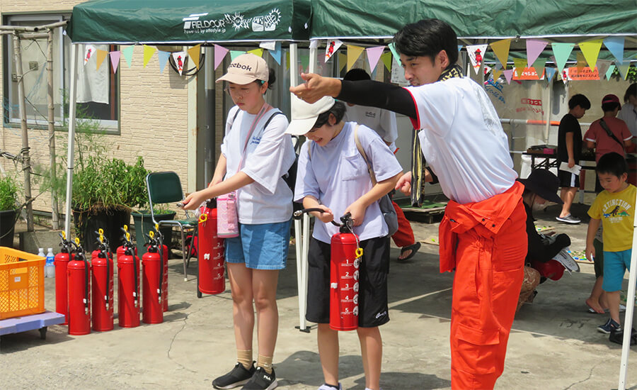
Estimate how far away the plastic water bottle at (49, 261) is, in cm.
775.0
